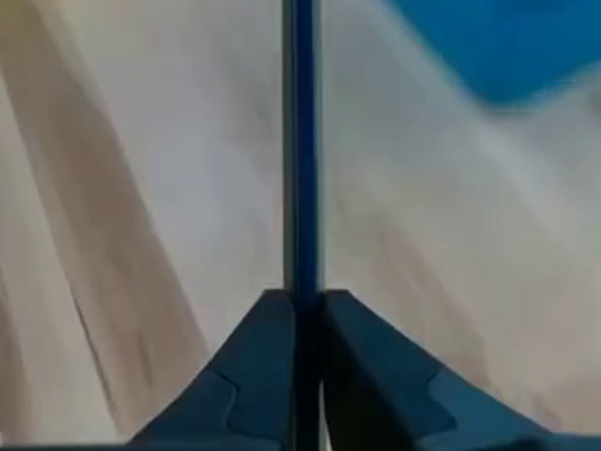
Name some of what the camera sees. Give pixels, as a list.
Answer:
- thin dark blue stick [297, 78]

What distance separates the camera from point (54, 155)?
0.29 metres

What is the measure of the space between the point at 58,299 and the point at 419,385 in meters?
0.21

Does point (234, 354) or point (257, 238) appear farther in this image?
point (257, 238)

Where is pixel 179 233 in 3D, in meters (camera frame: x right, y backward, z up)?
(-0.051, -0.257, -0.003)

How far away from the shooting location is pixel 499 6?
0.20 metres

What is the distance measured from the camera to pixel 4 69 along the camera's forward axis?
319 millimetres

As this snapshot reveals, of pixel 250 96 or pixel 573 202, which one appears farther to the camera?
pixel 250 96

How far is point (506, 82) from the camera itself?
239 millimetres

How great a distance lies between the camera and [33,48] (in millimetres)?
322

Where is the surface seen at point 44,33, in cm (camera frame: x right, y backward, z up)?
(-14.1, -32.6, 10.6)

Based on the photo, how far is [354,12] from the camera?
296 mm

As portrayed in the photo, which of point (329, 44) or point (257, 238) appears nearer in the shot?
point (257, 238)

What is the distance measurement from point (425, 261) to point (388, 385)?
0.549ft

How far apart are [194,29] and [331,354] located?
25.6cm

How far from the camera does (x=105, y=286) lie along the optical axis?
0.25m

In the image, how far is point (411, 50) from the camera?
0.28 meters

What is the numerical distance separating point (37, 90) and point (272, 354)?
27.9 centimetres
